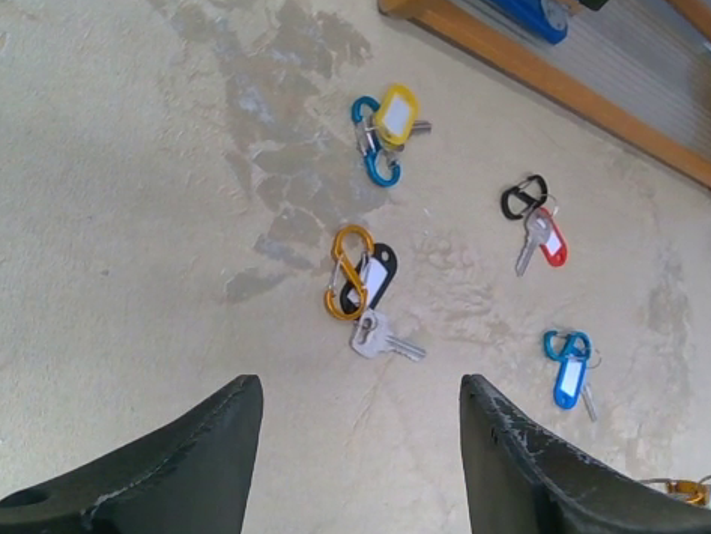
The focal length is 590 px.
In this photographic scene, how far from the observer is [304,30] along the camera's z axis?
31.6 cm

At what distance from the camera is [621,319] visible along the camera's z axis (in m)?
0.474

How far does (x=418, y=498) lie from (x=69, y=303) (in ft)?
0.687

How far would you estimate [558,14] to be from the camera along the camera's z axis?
421mm

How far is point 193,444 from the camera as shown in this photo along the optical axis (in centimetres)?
9.6

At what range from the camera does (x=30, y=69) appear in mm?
238

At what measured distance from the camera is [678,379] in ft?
1.715

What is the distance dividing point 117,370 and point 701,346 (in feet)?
1.785

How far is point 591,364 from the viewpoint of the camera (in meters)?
0.441

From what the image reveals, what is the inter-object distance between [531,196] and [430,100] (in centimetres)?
10.4

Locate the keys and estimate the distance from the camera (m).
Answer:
(385, 343), 0.324 m

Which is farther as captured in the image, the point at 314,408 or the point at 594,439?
the point at 594,439

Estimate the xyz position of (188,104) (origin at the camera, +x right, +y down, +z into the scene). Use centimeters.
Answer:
(-7.6, -7.4, 27.4)

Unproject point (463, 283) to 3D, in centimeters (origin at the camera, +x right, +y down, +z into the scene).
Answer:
(6.9, 1.1, 36.7)

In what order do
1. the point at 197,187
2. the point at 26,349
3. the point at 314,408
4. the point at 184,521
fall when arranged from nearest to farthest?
the point at 184,521
the point at 26,349
the point at 197,187
the point at 314,408

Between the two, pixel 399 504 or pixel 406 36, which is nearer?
pixel 399 504

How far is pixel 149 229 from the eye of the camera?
25.7 centimetres

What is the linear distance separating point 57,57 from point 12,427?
0.145 metres

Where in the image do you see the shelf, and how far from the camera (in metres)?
[580, 91], 0.434 metres
